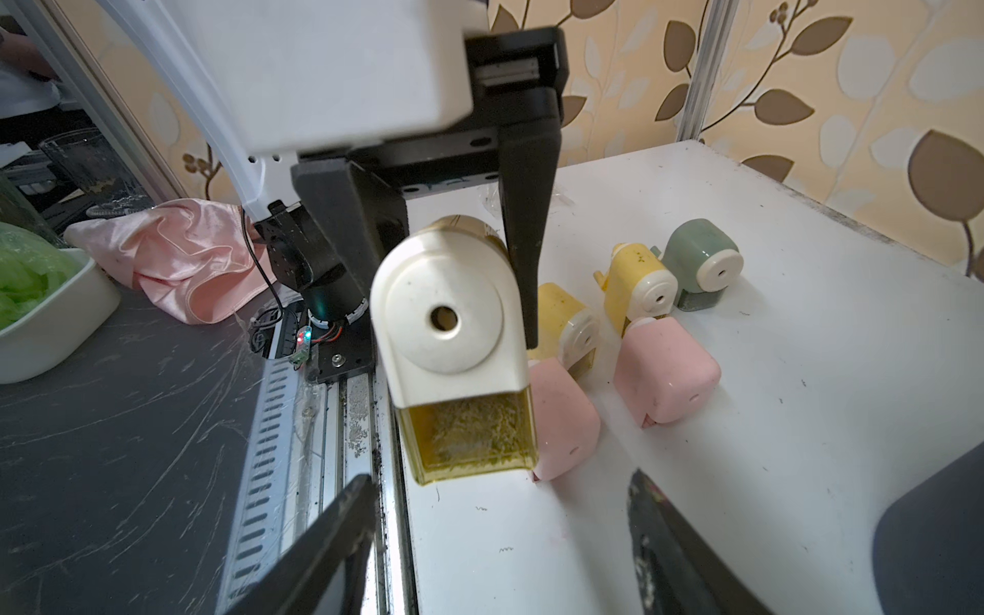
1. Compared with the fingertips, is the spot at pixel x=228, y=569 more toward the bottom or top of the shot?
bottom
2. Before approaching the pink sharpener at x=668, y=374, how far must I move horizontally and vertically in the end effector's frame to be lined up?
right 12.6 cm; down 7.7 cm
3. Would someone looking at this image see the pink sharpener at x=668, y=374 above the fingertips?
yes
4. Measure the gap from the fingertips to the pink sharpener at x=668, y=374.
roughly 21.2 cm
